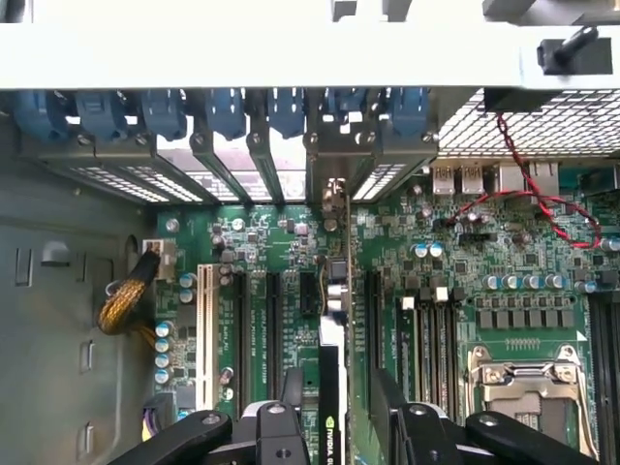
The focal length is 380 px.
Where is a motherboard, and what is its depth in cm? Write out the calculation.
Pixel: (482, 312)
Opposite edges: (156, 328), (608, 314)
Size in the image = √((608 - 156)² + (328 - 314)²) = 452 px
Actual size ≈ 28.4 cm
Depth = focal length · actual size / size in the image = 380 · 28.4 / 452 = 23.9 cm
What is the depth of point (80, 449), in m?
0.172
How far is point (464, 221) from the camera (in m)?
0.243
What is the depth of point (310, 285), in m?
0.239
